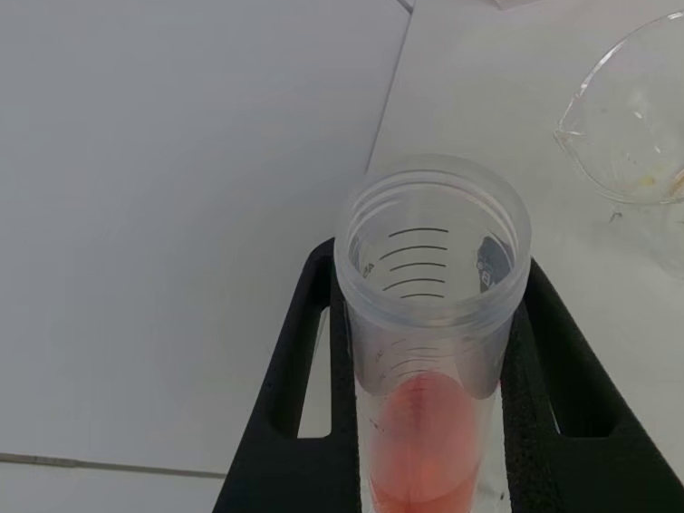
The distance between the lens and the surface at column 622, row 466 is 7 centimetres.
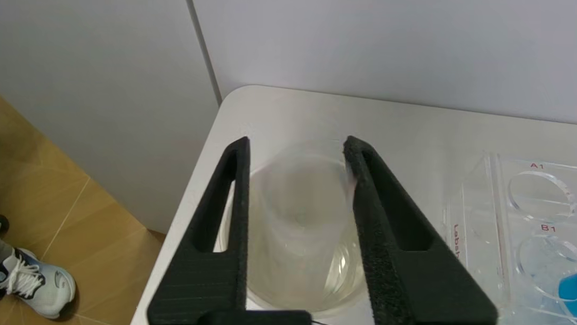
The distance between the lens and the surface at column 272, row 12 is 27 centimetres.
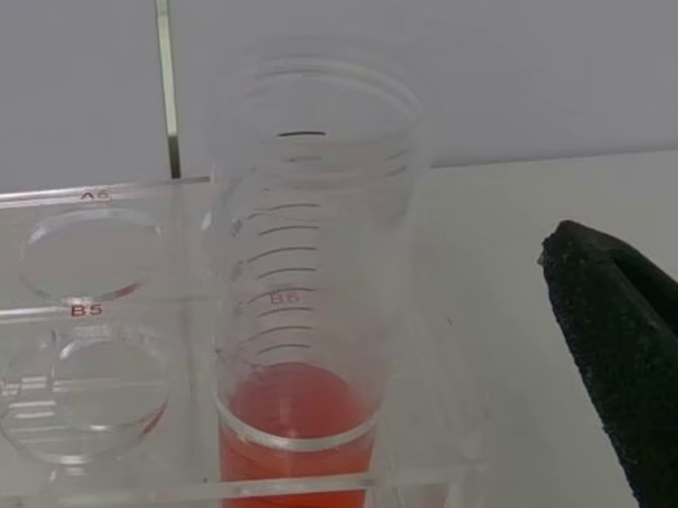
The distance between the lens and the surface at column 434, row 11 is 29 centimetres.
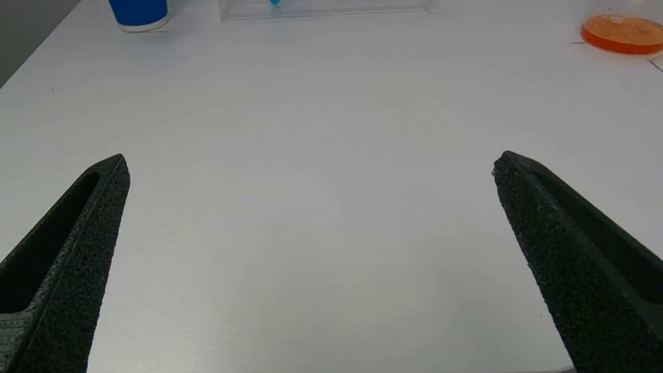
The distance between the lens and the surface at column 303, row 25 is 51 centimetres.
